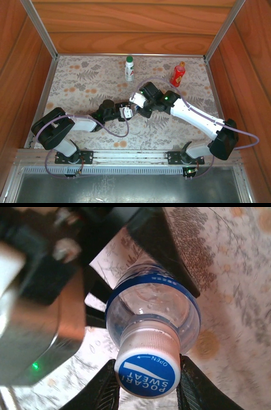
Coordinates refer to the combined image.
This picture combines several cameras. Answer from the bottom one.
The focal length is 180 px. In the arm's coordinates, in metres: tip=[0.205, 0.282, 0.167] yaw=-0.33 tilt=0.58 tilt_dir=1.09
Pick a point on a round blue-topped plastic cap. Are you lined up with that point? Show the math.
Round blue-topped plastic cap: at (147, 375)
Where the gripper would land: (147, 366)
Offset right in the image ≈ -0.001 m
Offset up in the image ≈ 0.000 m
Image right, in the arm's axes = (cos(yaw), sin(yaw)) = (cos(-0.33), sin(-0.33)) = (0.946, -0.324)
Image up, in the arm's axes = (-sin(yaw), cos(yaw)) = (0.324, 0.946)
Move = offset right · image right + offset up · image up = -0.001 · (0.946, -0.324) + 0.000 · (0.324, 0.946) = (-0.001, 0.000) m
Target = tip + move = (0.205, 0.282) + (-0.001, 0.000) = (0.204, 0.282) m
Length of the move = √((-0.001)² + 0.000²) = 0.001 m
Lined up (within 0.02 m)? 0.001 < 0.02, so yes
